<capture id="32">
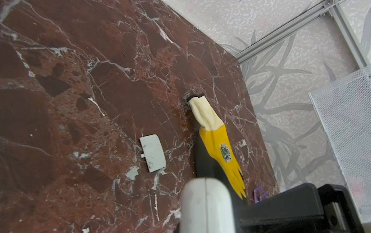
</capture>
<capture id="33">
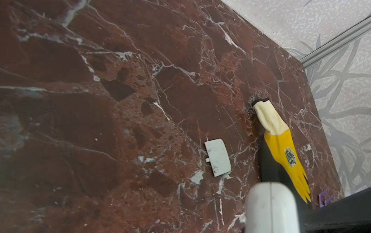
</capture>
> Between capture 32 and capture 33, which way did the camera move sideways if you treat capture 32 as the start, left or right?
left
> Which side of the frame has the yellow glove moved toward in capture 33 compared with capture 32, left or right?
right
